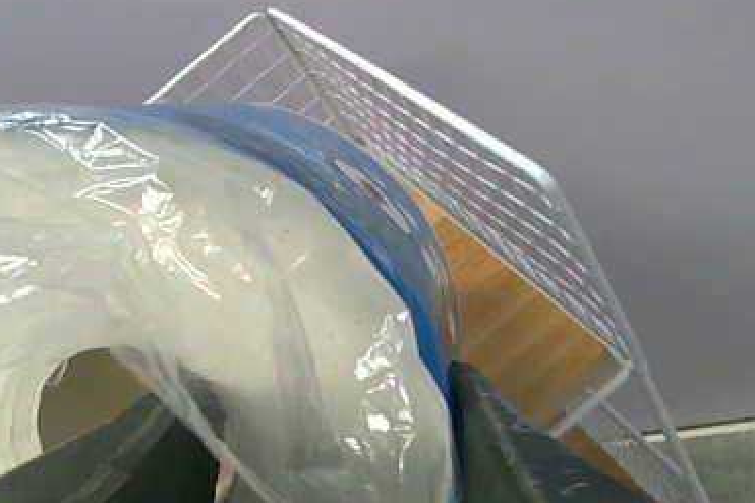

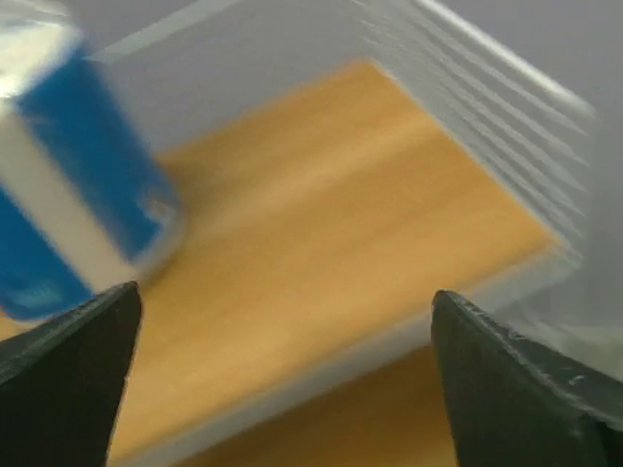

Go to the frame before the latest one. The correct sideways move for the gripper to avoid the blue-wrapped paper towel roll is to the right.
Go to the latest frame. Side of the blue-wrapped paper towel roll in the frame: left.
